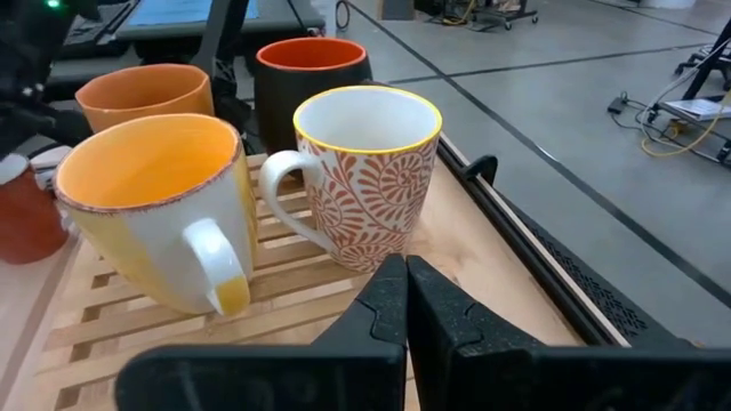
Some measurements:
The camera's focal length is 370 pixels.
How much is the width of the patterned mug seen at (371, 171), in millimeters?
80 mm.
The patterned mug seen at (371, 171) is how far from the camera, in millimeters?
193 mm.
